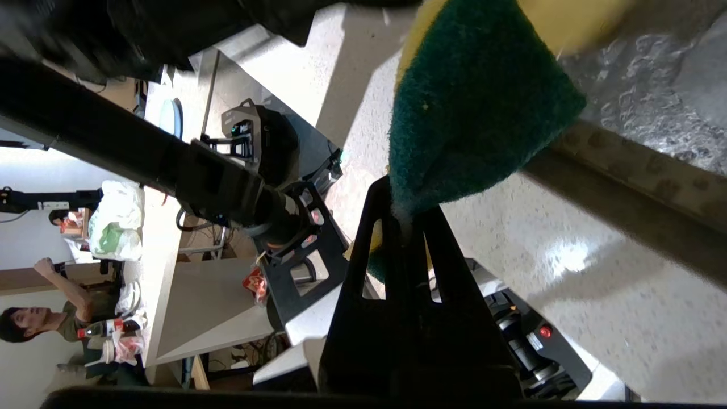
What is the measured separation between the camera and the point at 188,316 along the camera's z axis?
1683 mm

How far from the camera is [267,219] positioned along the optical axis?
0.54m

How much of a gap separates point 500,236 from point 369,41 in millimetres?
307

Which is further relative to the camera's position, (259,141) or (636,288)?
(259,141)

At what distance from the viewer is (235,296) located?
1.89 meters

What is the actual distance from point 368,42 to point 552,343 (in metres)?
0.82

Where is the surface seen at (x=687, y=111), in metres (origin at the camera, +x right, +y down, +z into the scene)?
(0.372, -0.110, 0.410)

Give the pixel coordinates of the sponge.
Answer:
(476,108)

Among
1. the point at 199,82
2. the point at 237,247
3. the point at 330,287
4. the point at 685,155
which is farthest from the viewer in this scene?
the point at 237,247

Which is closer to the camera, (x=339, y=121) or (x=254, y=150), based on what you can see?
(x=339, y=121)

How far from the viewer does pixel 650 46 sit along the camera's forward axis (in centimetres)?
43.9

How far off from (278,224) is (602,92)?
1.593ft

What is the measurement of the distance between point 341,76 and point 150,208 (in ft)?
3.94

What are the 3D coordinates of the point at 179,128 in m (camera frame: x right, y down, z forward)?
(-0.542, -0.233, 1.075)

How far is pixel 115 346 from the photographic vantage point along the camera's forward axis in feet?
4.72

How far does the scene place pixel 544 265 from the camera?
0.33 m

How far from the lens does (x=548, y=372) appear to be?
0.93m

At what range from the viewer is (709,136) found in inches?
15.65
